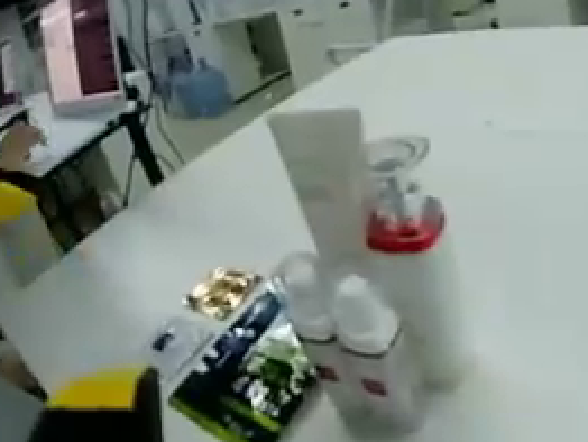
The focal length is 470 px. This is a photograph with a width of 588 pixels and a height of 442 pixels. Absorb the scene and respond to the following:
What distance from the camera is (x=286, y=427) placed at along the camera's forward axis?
0.999ft

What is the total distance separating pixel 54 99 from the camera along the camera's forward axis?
91.9 centimetres

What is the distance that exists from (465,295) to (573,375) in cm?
11.6

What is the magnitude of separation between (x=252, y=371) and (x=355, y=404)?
0.349ft

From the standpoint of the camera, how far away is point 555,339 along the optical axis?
0.919 feet

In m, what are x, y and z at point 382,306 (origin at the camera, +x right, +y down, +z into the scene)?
(0.043, 0.043, 0.230)

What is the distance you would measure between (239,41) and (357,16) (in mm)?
1500

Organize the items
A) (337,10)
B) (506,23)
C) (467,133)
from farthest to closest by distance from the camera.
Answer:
(337,10) > (506,23) > (467,133)

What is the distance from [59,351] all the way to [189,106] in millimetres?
3515

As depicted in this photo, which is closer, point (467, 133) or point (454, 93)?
point (467, 133)

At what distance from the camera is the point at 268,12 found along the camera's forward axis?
3085 mm

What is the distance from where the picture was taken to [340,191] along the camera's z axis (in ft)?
0.855

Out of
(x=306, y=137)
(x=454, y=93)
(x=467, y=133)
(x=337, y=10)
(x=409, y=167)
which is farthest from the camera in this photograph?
(x=337, y=10)

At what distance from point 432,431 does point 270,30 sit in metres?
3.937

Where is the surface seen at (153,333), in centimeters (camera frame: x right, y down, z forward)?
(-14.3, 11.1, 44.7)

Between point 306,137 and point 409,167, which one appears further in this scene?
point 306,137

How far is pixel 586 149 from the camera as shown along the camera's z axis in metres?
0.455

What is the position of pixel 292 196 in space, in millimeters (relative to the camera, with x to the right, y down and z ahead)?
(-2, -31, 591)

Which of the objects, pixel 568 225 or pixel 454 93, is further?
pixel 454 93

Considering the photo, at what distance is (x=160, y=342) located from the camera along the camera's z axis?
43.0 centimetres

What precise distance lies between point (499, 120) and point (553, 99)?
9.9 centimetres

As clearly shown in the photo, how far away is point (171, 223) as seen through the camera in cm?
64.4

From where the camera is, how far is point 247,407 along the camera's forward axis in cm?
33.0
